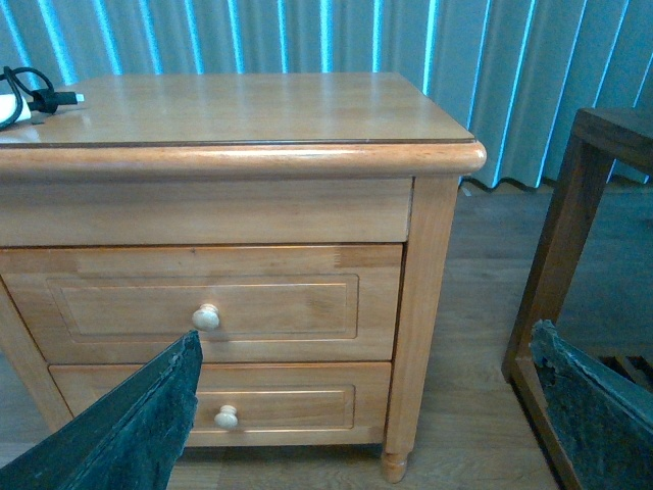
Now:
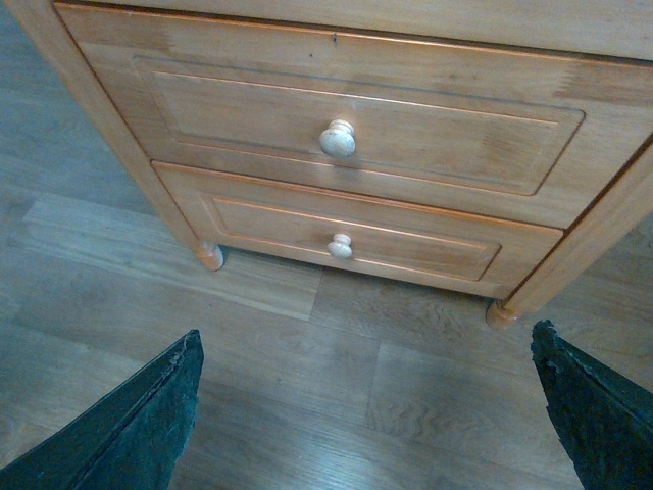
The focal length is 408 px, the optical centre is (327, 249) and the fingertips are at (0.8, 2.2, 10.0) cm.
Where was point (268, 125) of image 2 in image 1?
[154, 316]
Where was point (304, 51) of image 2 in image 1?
[174, 261]
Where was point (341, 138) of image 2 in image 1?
[207, 315]
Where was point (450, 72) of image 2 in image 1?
[269, 262]
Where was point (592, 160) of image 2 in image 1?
[377, 304]
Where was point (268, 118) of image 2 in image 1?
[153, 311]
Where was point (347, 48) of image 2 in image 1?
[202, 255]
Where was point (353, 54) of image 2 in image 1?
[207, 259]
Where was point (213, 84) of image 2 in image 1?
[110, 291]
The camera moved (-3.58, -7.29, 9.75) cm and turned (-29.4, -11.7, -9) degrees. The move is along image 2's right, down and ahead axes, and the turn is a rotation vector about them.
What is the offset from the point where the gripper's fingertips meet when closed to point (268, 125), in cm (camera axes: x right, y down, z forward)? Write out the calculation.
Same point in image 1: (154, 316)
Lens distortion: small
Corrected for the turn = (154, 316) rotated by (29.4, 11.7, 9) degrees = (248, 80)
Shift in y = 80 - 125 = -45 px
Pixels from centre = 80 - 249 = -169 px
Depth = (focal length * move down - pixels from centre * move ahead) / shift = (408 * (-7.29) - (-169) * 9.75) / (-45) = (-2974.32 - (-1647.75)) / (-45) = -1326.57 / (-45) = 29.5 cm
Right of the camera = (x - centre x) * depth / focal length = (268 - 327) * 29.5 / 408 = -4.3 cm
Down from the camera = (y - centre y) * depth / focal length = (125 - 249) * 29.5 / 408 = -9.0 cm
Offset = (right, down, depth) - fingertips = (-4.3, -9.0, 29.5) - (0.8, 2.2, 10.0) = (-5.1, -11.2, 19.5) cm
Would the fingertips close on that exact spot? no
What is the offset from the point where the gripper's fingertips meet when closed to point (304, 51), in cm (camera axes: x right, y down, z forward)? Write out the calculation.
Same point in image 1: (174, 261)
Lens distortion: small
Corrected for the turn = (174, 261) rotated by (29.4, 11.7, 9) degrees = (268, 20)
Shift in x = 268 - 304 = -36 px
Pixels from centre = 268 - 327 = -59 px
Depth = (focal length * move right - pixels from centre * move ahead) / shift = (408 * (-3.58) - (-59) * 9.75) / (-36) = (-1460.64 - (-575.25)) / (-36) = -885.39 / (-36) = 24.6 cm
Right of the camera: about -1.4 cm
Down from the camera: about -12.1 cm
Offset = (right, down, depth) - fingertips = (-1.4, -12.1, 24.6) - (0.8, 2.2, 10.0) = (-2.2, -14.3, 14.6) cm
Would the fingertips close on that exact spot? no
